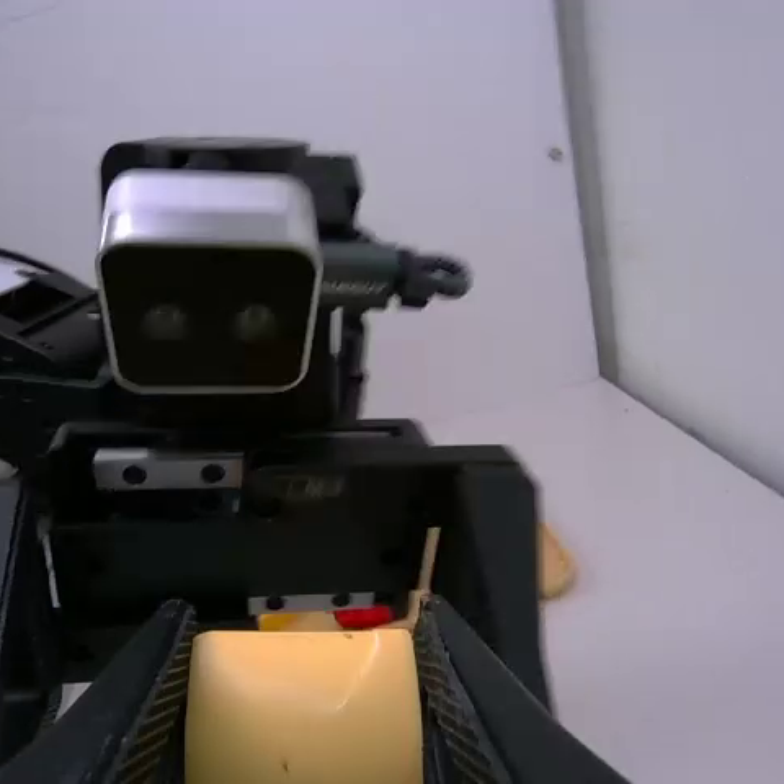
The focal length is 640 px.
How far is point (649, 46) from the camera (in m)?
0.64
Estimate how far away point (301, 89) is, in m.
0.74
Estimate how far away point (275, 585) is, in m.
0.17
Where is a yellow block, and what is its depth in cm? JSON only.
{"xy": [288, 706], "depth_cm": 8.2}
